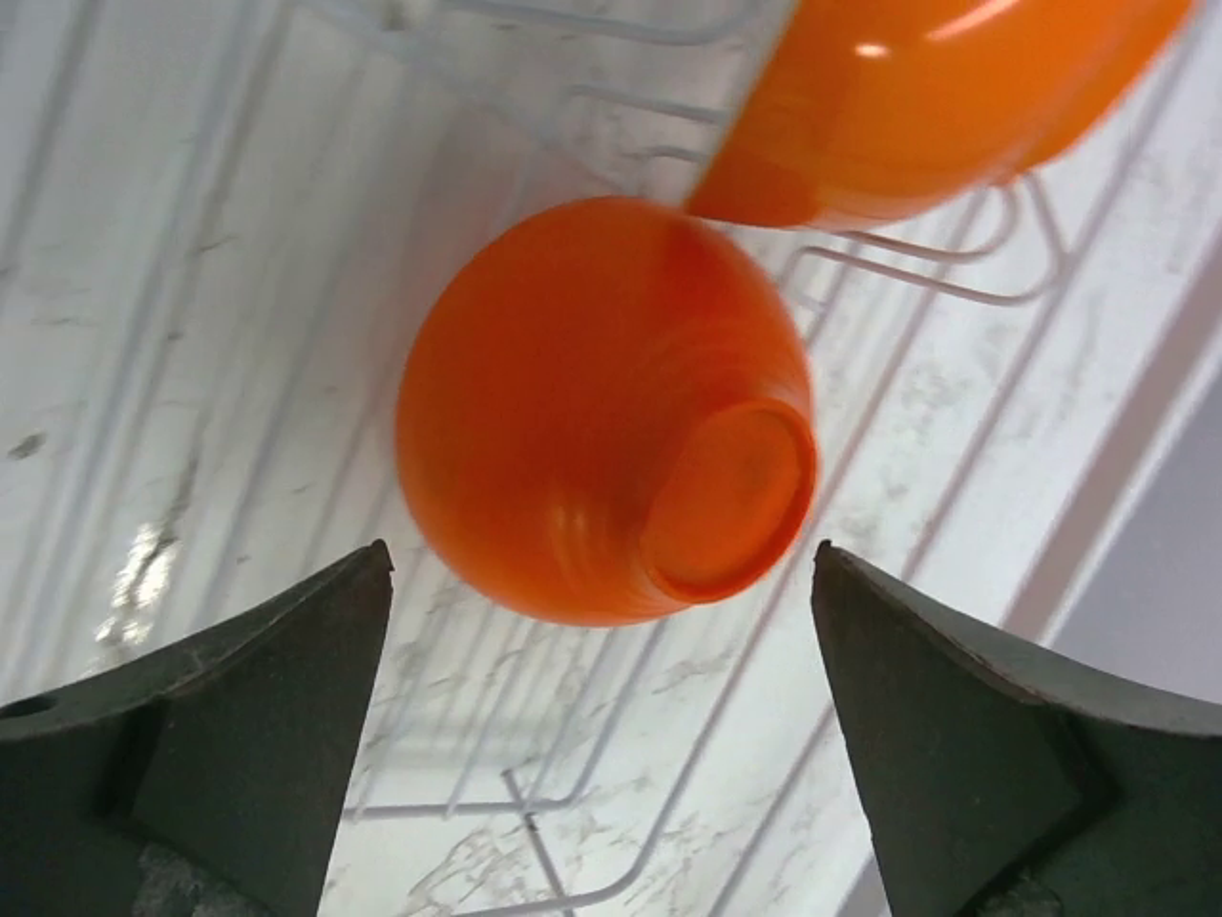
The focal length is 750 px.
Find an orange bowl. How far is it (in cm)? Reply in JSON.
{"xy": [604, 440], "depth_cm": 14.2}
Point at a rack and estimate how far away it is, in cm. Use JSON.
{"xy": [197, 438], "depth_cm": 17.4}
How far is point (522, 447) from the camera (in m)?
0.146
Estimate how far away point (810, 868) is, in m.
0.428
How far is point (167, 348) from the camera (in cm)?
16.4
